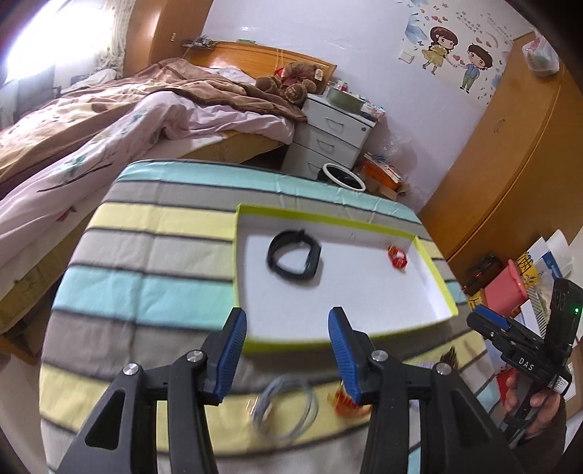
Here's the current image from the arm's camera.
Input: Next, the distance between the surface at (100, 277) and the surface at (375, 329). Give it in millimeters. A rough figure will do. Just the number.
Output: 282
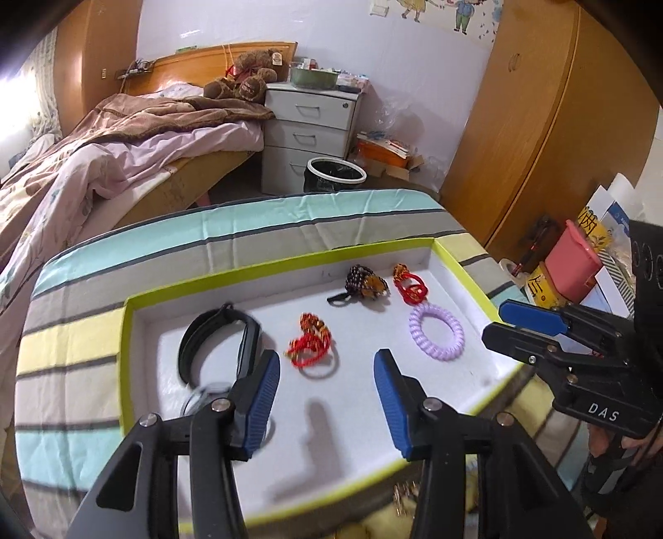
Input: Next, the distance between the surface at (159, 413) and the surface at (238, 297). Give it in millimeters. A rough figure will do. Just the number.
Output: 105
